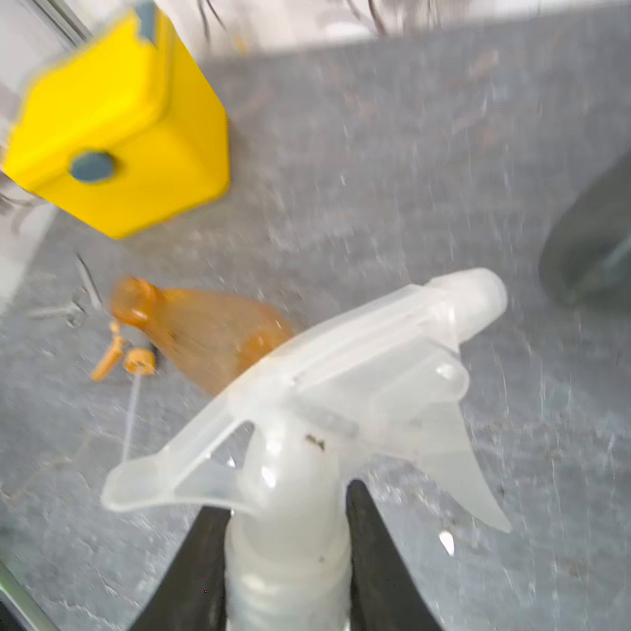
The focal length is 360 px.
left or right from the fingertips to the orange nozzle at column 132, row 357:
Left.
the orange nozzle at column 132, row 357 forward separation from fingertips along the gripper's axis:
27.1cm.
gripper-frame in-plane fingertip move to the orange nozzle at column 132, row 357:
Left by 17.2cm / down by 13.8cm.
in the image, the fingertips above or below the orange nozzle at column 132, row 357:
Below.
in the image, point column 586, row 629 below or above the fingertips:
Below.
